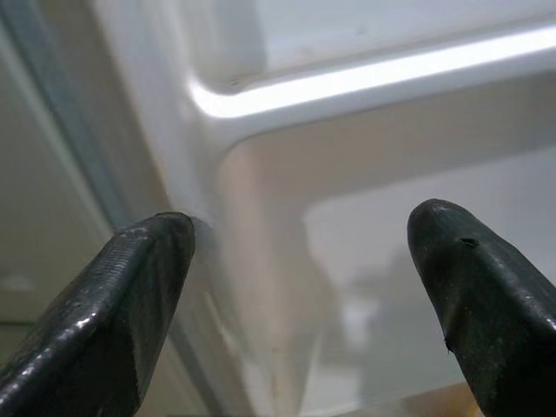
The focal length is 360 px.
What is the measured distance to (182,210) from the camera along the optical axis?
0.117 meters

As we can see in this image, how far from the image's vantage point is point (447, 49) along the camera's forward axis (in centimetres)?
10.0

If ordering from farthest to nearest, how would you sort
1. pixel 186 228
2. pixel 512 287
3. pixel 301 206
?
pixel 301 206, pixel 186 228, pixel 512 287

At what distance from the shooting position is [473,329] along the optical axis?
71 mm

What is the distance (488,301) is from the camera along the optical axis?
0.066m

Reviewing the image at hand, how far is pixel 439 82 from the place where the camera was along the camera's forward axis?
0.103 meters

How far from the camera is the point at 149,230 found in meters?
0.079

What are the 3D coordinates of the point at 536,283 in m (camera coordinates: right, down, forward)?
(0.044, 0.013, 0.060)

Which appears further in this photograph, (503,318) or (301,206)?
(301,206)

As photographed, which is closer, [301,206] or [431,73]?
[431,73]

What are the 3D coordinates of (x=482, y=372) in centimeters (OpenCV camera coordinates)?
(4.0, 3.3, 7.0)

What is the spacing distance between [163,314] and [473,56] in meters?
0.109

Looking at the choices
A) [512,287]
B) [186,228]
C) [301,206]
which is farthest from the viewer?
[301,206]

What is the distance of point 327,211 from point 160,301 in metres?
0.119

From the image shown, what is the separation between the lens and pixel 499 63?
0.338ft

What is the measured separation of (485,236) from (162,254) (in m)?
0.068

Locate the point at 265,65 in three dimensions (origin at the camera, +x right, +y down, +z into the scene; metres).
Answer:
(-0.005, -0.048, 0.119)

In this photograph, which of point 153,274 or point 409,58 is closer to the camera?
point 153,274

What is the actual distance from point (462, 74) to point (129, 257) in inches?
4.01

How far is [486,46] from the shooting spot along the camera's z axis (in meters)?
0.100

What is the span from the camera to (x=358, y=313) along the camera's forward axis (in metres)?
0.228

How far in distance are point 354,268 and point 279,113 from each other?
0.136 m

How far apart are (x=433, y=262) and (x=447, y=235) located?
0.033 feet
